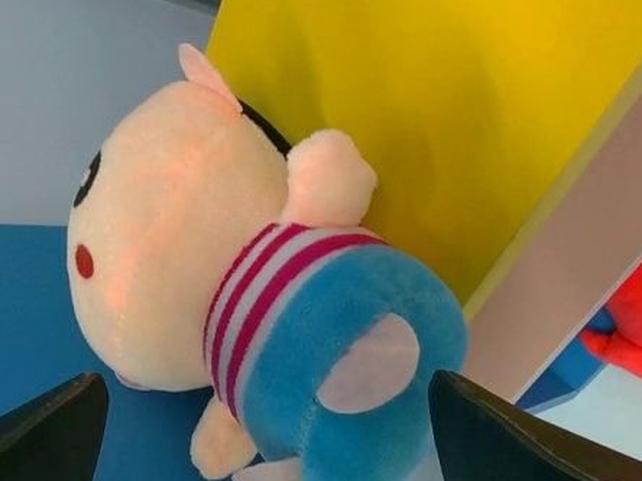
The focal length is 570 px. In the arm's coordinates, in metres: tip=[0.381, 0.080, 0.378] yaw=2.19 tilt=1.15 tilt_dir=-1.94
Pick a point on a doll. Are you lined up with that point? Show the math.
Doll: pixel (255, 299)
Spot straight below the gripper: (273, 386)
Offset right in the picture ≈ -0.009 m
Offset up in the picture ≈ 0.024 m
Picture right, in the arm's axes = (cos(yaw), sin(yaw)) = (cos(2.19), sin(2.19)) = (-0.580, 0.814)
Picture up, in the arm's axes = (-sin(yaw), cos(yaw)) = (-0.814, -0.580)
Move = offset right · picture right + offset up · picture up = -0.009 · (-0.580, 0.814) + 0.024 · (-0.814, -0.580) = (-0.014, -0.021) m
Goal = tip + move = (0.381, 0.080) + (-0.014, -0.021) = (0.367, 0.059) m
Distance to move = √((-0.014)² + (-0.021)²) = 0.025 m
Lined up (within 0.02 m)? 0.025 ≥ 0.02, so no
